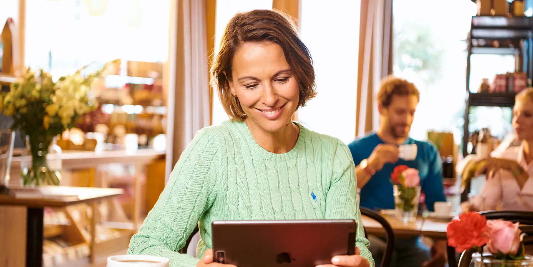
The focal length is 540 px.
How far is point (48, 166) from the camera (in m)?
2.582
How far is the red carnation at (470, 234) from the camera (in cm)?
103.7
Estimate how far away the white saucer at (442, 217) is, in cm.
230.9
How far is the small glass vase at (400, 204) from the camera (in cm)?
227.5
